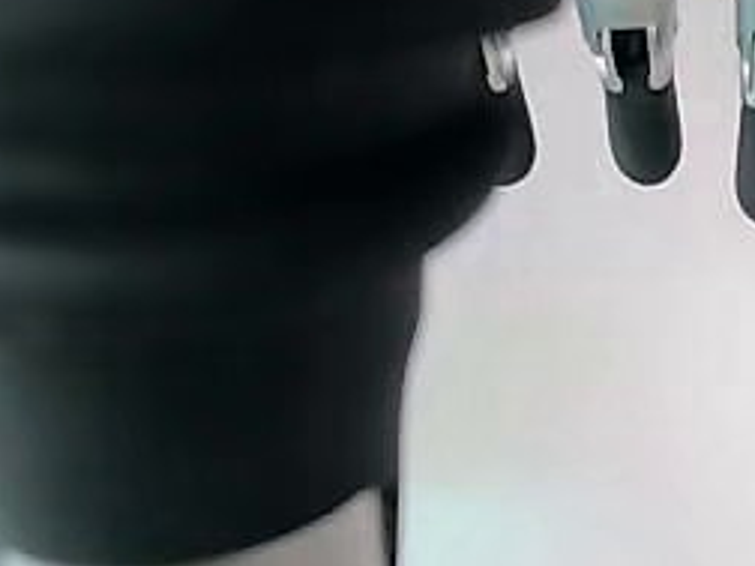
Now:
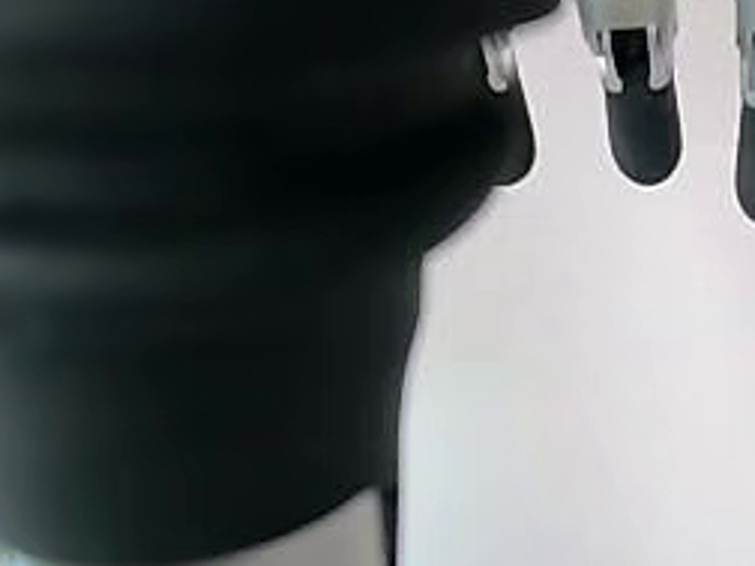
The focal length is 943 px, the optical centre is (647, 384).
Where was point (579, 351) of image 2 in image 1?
[665, 453]
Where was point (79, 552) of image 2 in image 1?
on the gripper
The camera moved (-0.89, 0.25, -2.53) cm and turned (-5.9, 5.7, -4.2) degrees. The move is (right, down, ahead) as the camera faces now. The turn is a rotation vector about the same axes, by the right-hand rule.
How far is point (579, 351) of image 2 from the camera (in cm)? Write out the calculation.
Match in image 1: (665, 453)
Lens distortion: small
Without the rotation = (665, 453) rotated by (5.9, -5.7, 4.2) degrees = (570, 354)
Disparity in x = 570 − 579 = -9 px, too small to triangulate
Estimated depth ≈ 110.8 cm
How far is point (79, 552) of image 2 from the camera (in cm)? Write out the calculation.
Match in image 1: it moves with the camera, so can't triangulate
Estimated depth ≈ 6.6 cm
